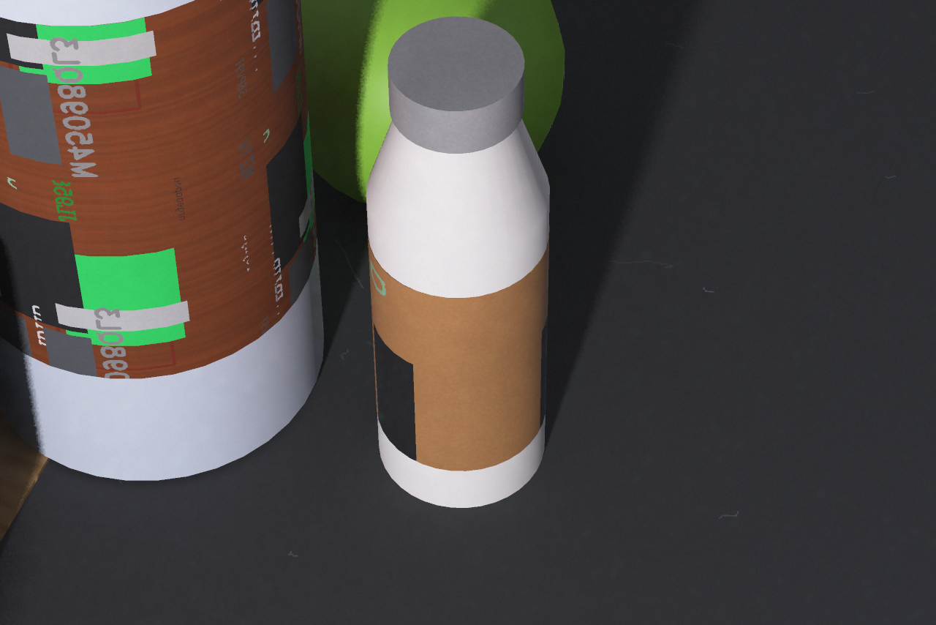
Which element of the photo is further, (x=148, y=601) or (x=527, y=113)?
(x=527, y=113)

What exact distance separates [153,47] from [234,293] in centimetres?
8.6

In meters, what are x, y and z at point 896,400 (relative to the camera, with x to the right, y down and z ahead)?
(0.110, 0.023, 0.718)

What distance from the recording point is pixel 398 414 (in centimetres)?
67.8

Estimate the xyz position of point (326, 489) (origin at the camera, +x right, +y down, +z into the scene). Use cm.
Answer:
(-3.6, 4.5, 70.0)

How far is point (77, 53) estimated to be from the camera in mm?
590

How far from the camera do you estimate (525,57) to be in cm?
72.1

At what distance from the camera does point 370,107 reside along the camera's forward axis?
71.3 centimetres

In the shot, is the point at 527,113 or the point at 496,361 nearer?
the point at 496,361

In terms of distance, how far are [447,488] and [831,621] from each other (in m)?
0.10

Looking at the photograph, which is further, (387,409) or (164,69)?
(387,409)

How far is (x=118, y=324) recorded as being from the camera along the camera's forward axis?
25.82 inches

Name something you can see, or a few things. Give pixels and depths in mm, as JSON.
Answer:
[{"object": "bottle", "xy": [458, 268], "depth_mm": 629}]

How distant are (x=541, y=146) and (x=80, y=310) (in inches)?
6.85

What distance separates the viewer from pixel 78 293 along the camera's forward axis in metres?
0.65

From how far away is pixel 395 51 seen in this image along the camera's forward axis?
24.12 inches

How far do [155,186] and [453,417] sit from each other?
0.10m

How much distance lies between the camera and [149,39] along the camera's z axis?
0.59 metres
